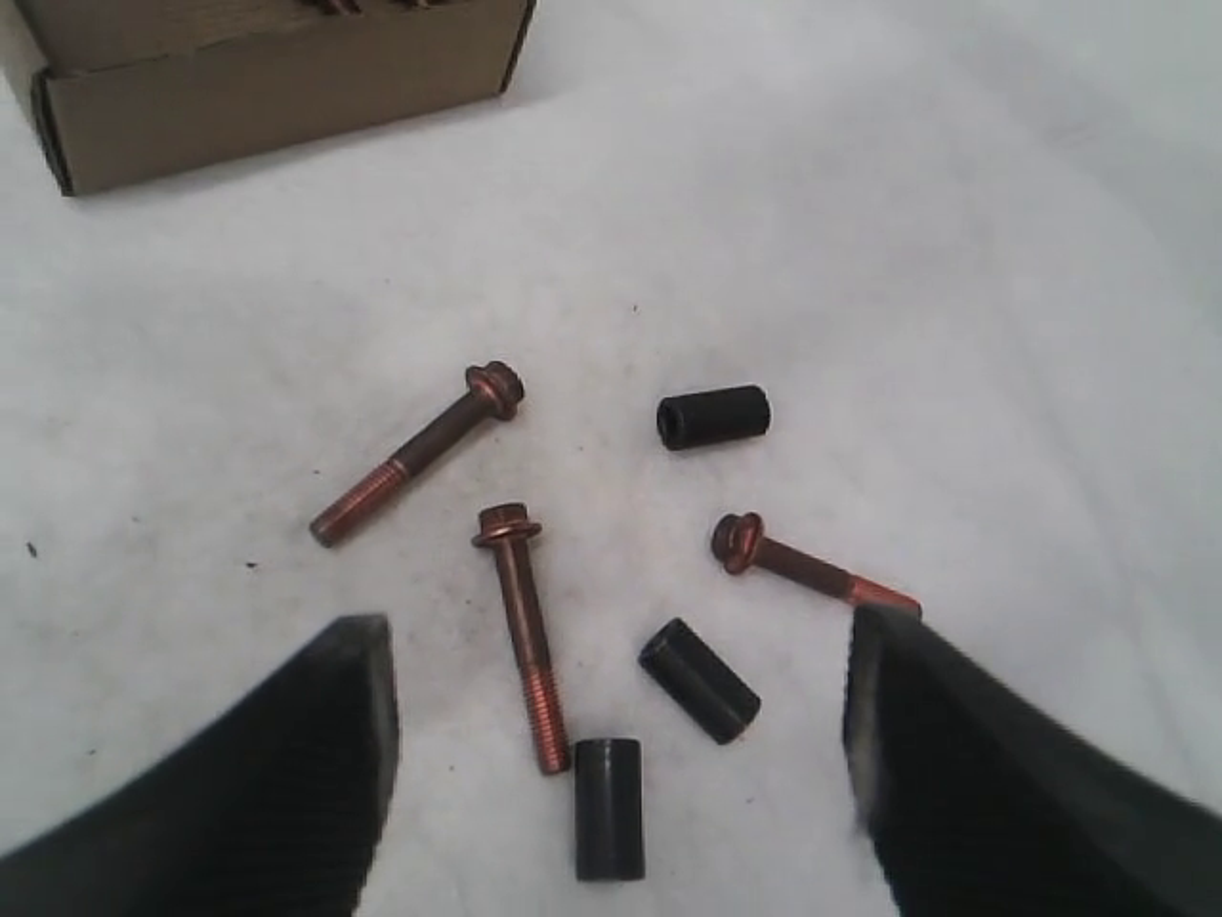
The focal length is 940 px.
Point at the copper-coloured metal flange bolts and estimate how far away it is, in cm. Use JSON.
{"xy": [520, 633], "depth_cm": 26.0}
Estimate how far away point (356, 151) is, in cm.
31.4
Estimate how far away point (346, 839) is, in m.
0.099
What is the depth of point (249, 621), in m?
0.248
